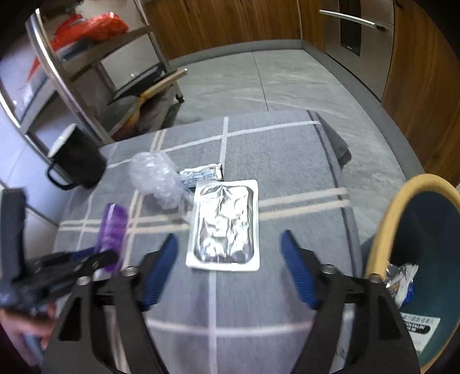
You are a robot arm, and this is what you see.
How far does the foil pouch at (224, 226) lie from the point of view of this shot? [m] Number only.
0.166
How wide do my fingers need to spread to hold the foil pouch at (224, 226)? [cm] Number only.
6.8
